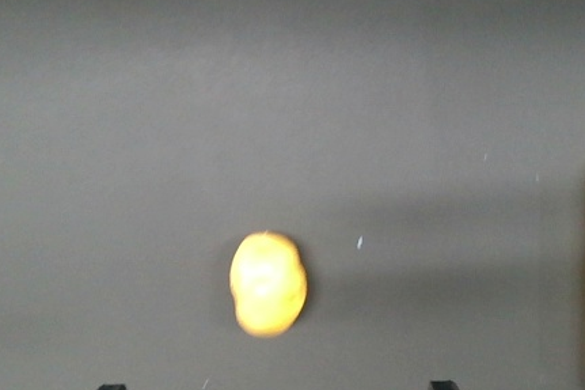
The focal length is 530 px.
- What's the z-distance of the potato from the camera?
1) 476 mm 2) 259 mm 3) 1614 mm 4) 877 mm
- 1)
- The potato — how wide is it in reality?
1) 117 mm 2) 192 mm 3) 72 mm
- 3)
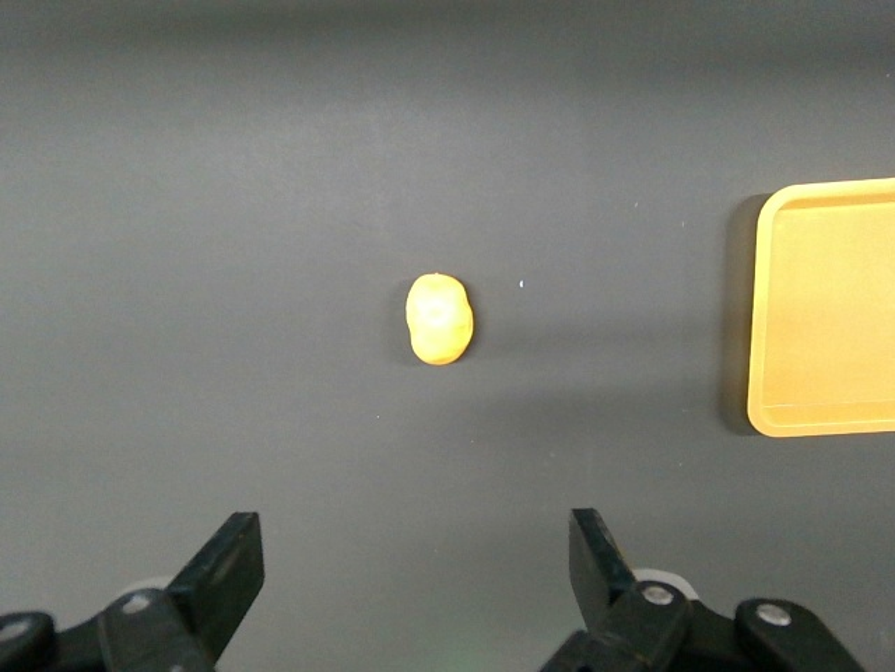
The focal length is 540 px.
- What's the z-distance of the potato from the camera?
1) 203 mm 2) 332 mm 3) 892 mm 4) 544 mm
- 4)
